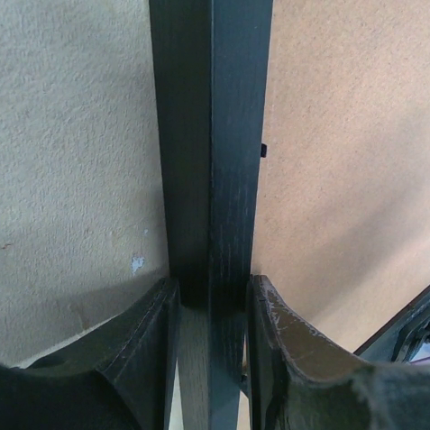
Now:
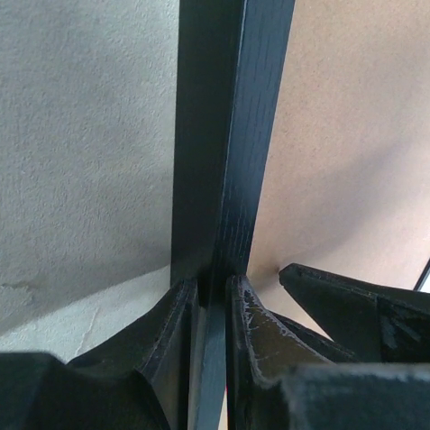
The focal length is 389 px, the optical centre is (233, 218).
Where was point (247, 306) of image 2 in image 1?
on the gripper
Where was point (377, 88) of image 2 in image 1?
out of view
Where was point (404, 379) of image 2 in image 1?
on the gripper
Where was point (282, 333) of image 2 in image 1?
on the gripper
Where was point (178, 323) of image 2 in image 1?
on the gripper
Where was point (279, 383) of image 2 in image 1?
on the gripper
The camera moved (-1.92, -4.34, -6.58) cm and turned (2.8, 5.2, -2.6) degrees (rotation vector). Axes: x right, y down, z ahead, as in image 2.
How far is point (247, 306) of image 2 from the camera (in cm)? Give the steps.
Same point in image 1: it moves with the camera, so can't triangulate
Depth by eye ~ 10.8 cm
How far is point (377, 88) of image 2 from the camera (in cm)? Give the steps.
Same point in image 1: out of view, so can't triangulate
Depth by eye ~ 19.4 cm
